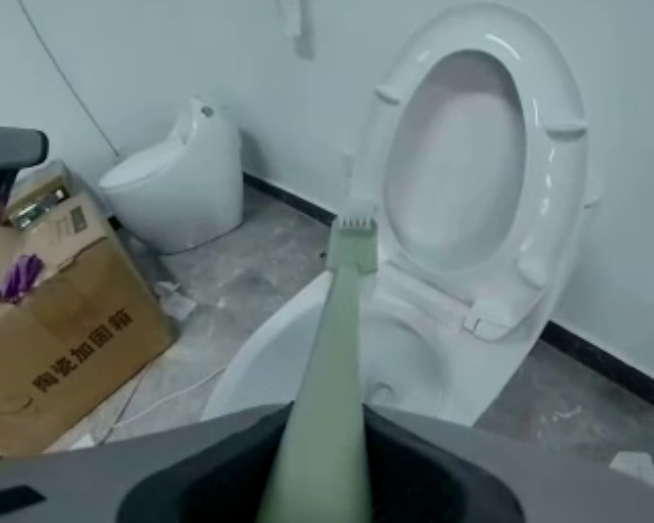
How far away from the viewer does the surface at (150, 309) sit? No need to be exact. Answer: 89 centimeters
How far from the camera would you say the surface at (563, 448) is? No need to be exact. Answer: 59 centimeters
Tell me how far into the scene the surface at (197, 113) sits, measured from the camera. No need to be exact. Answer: 113 centimeters
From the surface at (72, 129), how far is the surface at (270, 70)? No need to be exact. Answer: 115 centimeters
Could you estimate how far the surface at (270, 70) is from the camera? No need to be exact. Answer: 110 centimeters
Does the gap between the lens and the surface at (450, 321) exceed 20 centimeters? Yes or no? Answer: Yes
